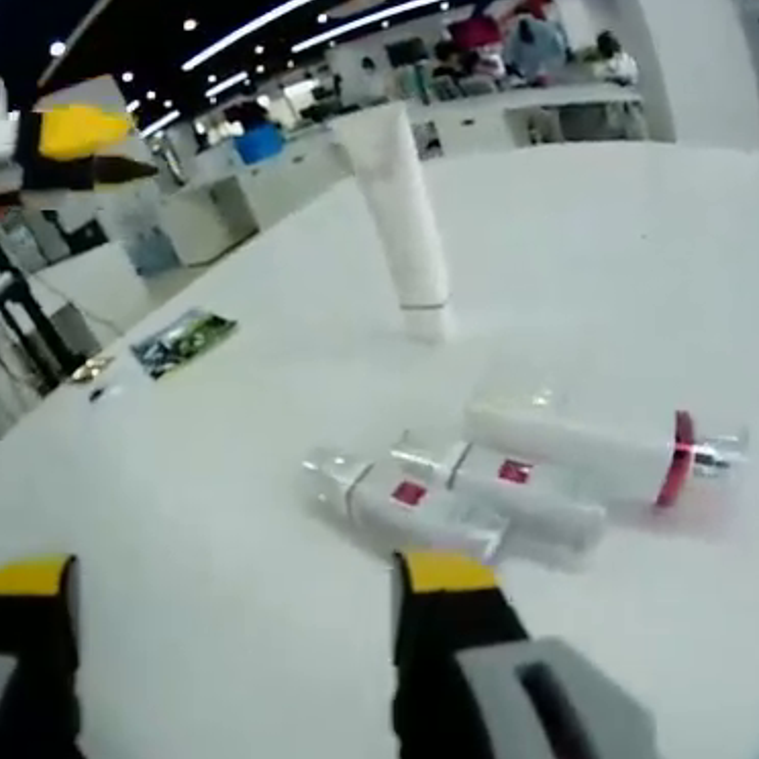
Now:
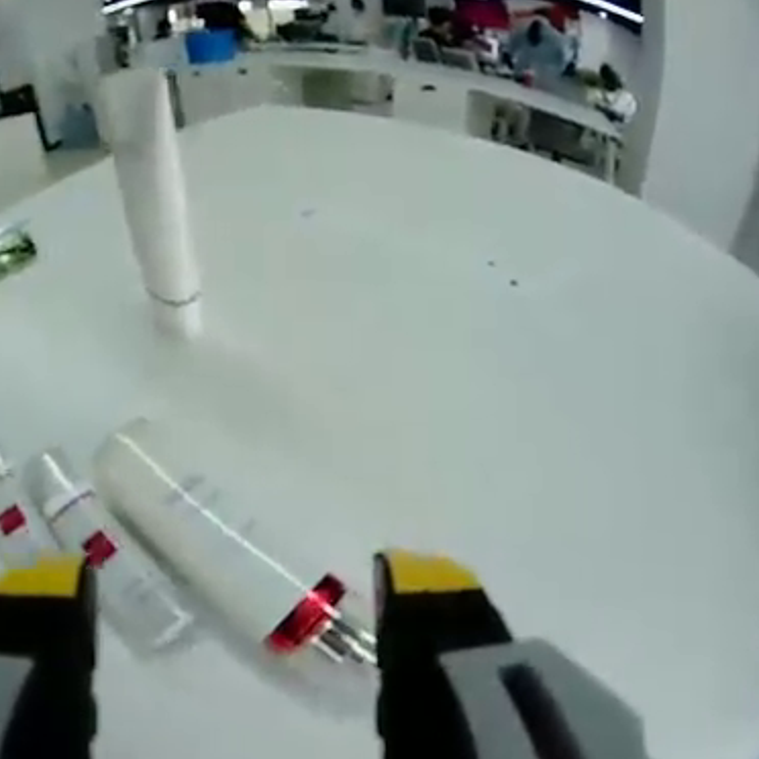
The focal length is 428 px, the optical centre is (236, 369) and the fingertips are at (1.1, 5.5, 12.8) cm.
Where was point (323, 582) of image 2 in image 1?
[677, 418]
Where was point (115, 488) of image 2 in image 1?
[497, 427]
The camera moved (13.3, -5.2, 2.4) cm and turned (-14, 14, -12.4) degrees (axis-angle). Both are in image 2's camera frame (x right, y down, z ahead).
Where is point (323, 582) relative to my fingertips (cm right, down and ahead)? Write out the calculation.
In image 1: (677, 418)
Lens distortion: too large to triangulate
Depth by eye ≈ 14.4 cm
Right of the camera ≈ 3.3 cm
Down from the camera ≈ 8.0 cm
Offset = (right, down, depth) - fingertips = (3.3, 8.0, 14.4) - (1.1, 5.5, 12.8) = (2.2, 2.5, 1.6) cm
Would the fingertips close on that exact spot? no
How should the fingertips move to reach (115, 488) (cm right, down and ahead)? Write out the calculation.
In image 1: (497, 427)
Lens distortion: too large to triangulate
Depth by eye ≈ 18.5 cm
Right of the camera ≈ -5.5 cm
Down from the camera ≈ 5.5 cm
Offset = (right, down, depth) - fingertips = (-5.5, 5.5, 18.5) - (1.1, 5.5, 12.8) = (-6.6, 0.0, 5.7) cm
Would the fingertips close on that exact spot? no
